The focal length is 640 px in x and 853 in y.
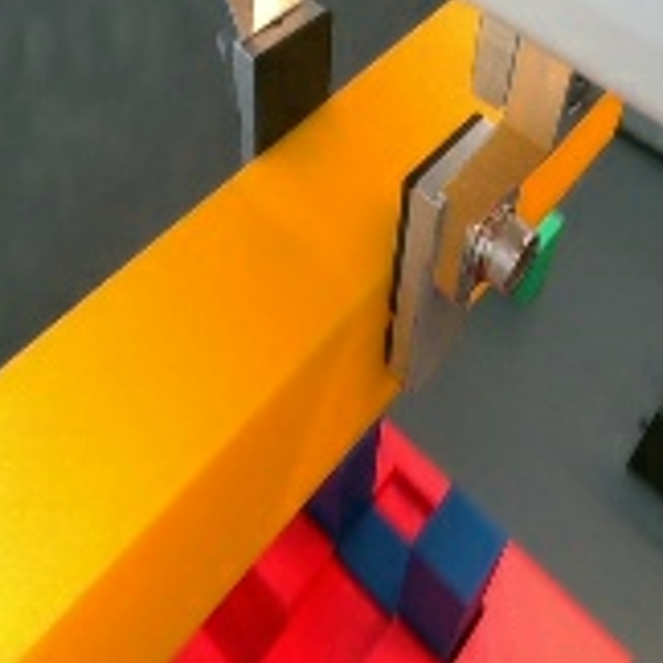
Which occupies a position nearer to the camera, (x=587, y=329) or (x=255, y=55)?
(x=255, y=55)

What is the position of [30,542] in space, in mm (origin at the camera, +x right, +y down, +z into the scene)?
(-50, 26, 102)

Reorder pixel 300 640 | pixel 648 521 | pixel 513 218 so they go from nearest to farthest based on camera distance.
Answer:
pixel 513 218, pixel 300 640, pixel 648 521

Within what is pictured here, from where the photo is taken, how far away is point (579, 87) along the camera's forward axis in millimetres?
112

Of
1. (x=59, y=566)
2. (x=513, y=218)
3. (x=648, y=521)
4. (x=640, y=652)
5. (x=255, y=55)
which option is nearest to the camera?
(x=59, y=566)

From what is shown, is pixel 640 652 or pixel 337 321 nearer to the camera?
pixel 337 321

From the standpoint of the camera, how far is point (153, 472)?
0.360 feet

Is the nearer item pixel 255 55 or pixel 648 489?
pixel 255 55

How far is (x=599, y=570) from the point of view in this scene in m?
0.381

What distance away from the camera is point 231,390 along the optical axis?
120 millimetres

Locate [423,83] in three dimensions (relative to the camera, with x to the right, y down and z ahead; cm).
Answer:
(2.4, -4.8, 17.2)

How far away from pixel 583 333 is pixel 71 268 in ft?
1.171

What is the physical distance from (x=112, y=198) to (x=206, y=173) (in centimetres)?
7.1

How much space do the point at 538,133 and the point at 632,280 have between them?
1.400ft

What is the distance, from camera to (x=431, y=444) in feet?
1.384

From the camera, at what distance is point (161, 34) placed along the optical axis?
0.449m

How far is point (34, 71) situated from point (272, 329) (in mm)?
344

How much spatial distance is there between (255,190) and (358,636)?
0.709ft

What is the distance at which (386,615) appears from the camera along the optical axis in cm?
32.2

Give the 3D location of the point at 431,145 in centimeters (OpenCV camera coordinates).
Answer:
(2.4, -3.4, 16.0)

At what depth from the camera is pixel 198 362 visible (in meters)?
0.123

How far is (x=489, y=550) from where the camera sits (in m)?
0.266

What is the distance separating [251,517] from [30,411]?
0.152 feet
